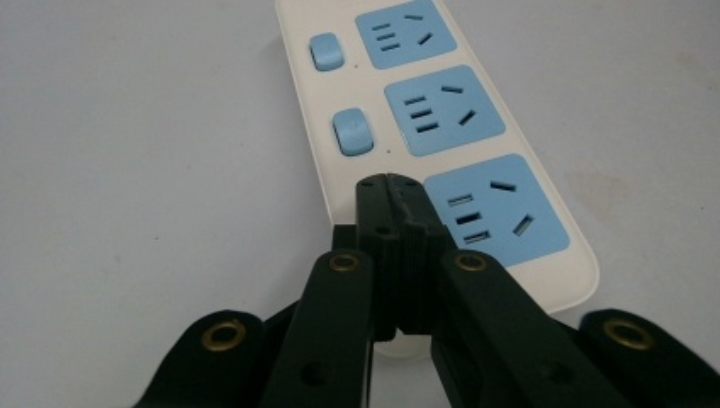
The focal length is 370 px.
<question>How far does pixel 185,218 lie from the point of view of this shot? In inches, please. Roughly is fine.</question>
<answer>6 inches</answer>
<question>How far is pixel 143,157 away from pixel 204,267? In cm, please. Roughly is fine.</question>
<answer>7 centimeters</answer>
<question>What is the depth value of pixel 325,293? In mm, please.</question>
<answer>64 millimeters</answer>
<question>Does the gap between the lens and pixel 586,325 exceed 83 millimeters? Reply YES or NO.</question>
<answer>NO</answer>
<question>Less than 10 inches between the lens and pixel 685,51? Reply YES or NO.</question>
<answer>YES</answer>
